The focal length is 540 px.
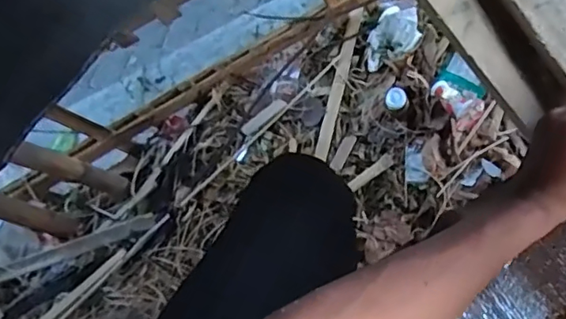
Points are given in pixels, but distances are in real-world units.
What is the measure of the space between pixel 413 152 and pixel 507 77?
57.7cm

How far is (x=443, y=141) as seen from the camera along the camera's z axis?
99.1cm

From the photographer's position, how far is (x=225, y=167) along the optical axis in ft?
3.683

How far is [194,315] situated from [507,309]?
0.292 m

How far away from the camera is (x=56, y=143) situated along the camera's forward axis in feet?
4.417

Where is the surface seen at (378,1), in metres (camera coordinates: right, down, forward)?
(0.212, -0.347, 1.192)

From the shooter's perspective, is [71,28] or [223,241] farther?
[71,28]

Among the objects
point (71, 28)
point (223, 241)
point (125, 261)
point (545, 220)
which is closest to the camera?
point (545, 220)

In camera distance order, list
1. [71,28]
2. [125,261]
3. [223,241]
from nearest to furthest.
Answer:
1. [223,241]
2. [71,28]
3. [125,261]

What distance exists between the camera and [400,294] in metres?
0.324

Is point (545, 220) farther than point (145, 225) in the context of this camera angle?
No

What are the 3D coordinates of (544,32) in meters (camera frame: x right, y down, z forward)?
(0.222, -0.110, 0.432)

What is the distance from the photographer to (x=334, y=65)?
1.154 m

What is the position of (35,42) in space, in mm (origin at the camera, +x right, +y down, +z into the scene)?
(-238, -116, 634)

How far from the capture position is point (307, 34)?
1.157 meters

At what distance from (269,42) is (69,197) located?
1.690 feet

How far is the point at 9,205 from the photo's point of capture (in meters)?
1.072

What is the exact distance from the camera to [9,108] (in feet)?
2.178

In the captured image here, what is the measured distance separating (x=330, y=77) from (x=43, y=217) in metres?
0.591

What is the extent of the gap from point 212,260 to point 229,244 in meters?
0.025

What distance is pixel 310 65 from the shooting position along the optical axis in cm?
118.1

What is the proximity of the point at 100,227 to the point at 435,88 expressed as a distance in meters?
0.710

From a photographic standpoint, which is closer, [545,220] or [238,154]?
[545,220]
